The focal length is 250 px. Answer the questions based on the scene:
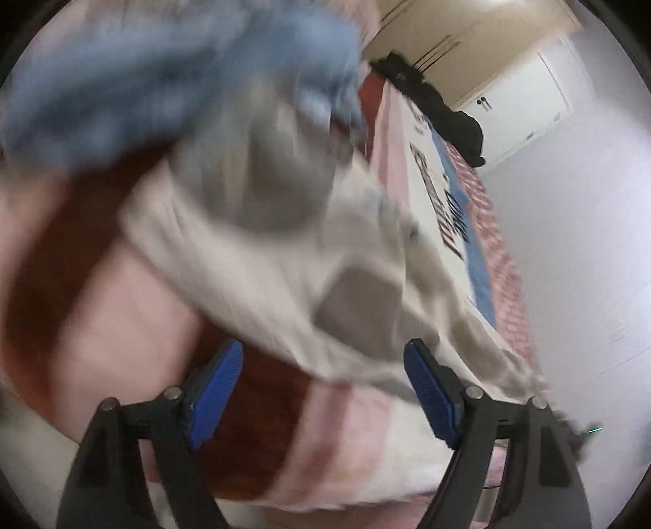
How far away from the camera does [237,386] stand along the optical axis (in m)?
0.109

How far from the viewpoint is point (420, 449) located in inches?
5.78

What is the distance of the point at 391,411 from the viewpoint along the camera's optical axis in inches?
5.88

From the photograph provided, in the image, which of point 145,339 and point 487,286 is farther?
point 487,286

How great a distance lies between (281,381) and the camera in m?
0.122

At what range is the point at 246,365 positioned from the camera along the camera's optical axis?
11.7 cm

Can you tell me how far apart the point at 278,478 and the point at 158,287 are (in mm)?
118

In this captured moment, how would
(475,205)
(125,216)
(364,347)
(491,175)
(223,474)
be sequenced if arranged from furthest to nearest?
(491,175) > (475,205) > (364,347) > (125,216) > (223,474)

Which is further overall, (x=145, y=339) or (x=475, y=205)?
(x=475, y=205)

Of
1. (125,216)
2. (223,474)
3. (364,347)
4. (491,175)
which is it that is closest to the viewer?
(223,474)

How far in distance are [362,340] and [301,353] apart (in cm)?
4.0

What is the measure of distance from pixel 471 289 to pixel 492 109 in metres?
2.759

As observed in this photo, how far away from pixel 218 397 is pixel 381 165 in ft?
1.019

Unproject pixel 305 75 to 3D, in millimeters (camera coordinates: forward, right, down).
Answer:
(172, -17, -165)

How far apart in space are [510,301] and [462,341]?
0.339m

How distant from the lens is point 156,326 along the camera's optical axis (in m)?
0.100

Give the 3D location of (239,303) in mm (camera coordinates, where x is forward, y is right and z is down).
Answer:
(125, -45, 20)

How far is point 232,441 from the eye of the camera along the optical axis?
94mm

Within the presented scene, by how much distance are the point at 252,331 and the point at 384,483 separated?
0.141 m

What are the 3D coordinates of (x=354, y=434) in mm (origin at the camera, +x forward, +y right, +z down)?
(128, 18, 105)

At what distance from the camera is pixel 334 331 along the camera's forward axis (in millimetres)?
146

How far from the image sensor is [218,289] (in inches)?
4.81

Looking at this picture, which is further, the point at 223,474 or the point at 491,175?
the point at 491,175
